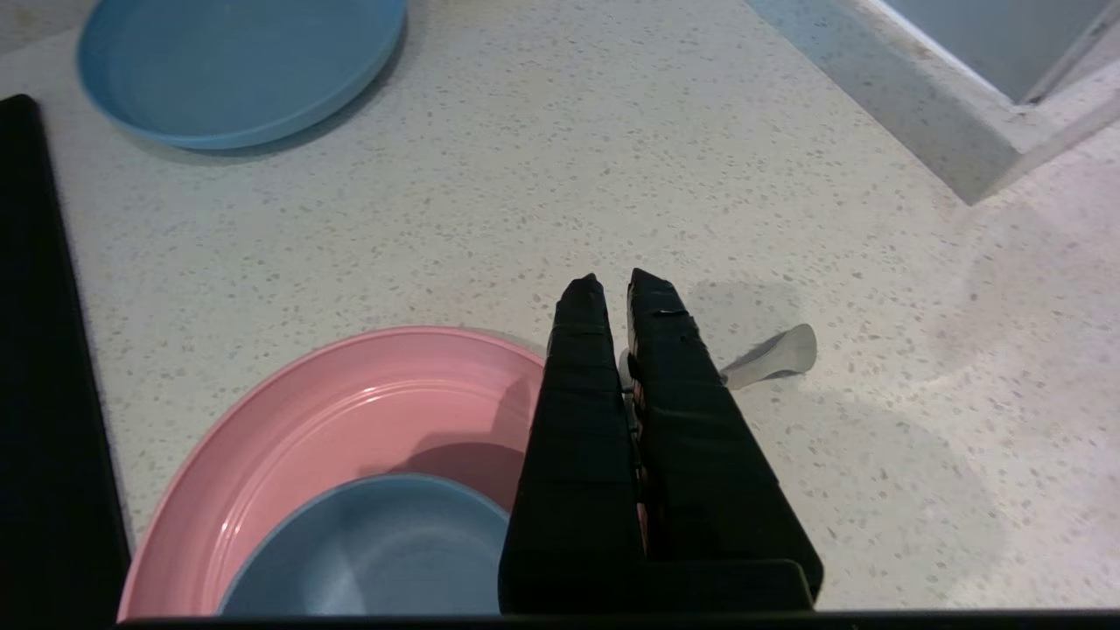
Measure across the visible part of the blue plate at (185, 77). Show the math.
Physical size ≈ 18.1 cm
Opposite edges: (79, 77), (381, 77)
Apparent size = 381 − 79 = 302 px
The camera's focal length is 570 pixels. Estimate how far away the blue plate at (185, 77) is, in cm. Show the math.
Distance = focal length × physical size ÷ apparent size = 570 × 18.1 ÷ 302 = 34.2 cm
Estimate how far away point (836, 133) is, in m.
0.314
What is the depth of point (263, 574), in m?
0.193
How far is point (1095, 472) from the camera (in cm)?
22.9
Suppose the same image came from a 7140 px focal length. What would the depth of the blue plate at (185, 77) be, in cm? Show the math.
Distance = focal length × physical size ÷ apparent size = 7140 × 18.1 ÷ 302 = 427.9 cm
